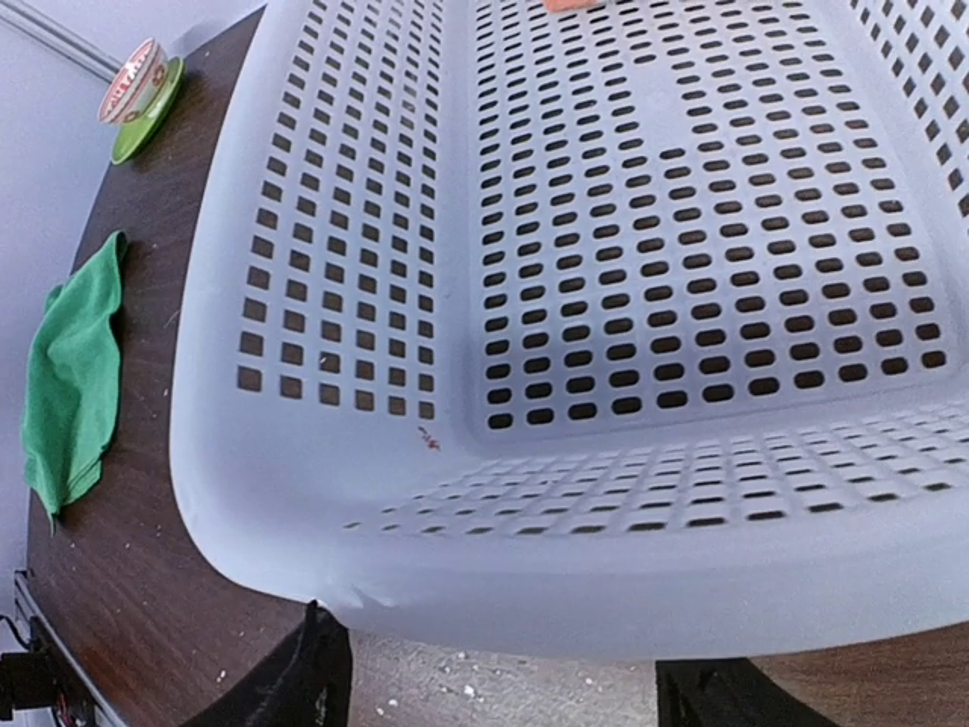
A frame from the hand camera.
> How far to the side of the end effector does the white plastic basket located at 573,326 lie in millimeters? Use a full sentence.
The horizontal offset in the image from the tool tip to the white plastic basket located at 573,326 is 27 mm right.
> In this wrist-cam shot, should you move up or down to point straight at the white plastic basket located at 573,326? Use a full sentence.
In the camera picture, the vertical way to aim at the white plastic basket located at 573,326 is up.
